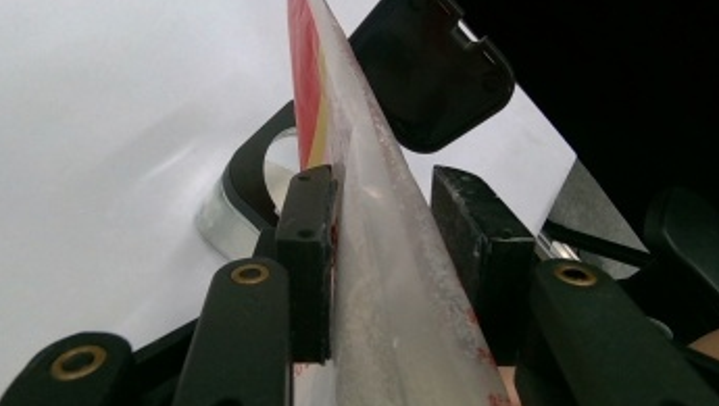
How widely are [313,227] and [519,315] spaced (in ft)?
0.137

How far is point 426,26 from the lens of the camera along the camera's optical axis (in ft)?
0.651

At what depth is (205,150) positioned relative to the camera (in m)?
0.285

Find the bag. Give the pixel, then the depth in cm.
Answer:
(386, 292), 7.8 cm

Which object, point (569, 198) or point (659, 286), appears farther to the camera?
point (569, 198)

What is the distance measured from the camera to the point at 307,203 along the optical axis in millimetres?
93

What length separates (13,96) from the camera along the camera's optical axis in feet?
0.780

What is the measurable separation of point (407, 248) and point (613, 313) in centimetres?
3.3

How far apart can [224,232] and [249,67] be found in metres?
0.130

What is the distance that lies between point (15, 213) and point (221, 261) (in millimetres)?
109

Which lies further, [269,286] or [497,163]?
[497,163]

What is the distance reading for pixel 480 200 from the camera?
97 mm

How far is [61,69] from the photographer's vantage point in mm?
254

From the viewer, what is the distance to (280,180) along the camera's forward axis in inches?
8.67

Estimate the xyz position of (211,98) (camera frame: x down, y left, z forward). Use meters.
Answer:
(-0.070, 0.099, 0.297)

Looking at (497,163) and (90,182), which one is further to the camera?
(497,163)

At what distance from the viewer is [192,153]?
0.280 metres

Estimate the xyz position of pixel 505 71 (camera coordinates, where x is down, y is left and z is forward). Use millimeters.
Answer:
(-57, -63, 197)
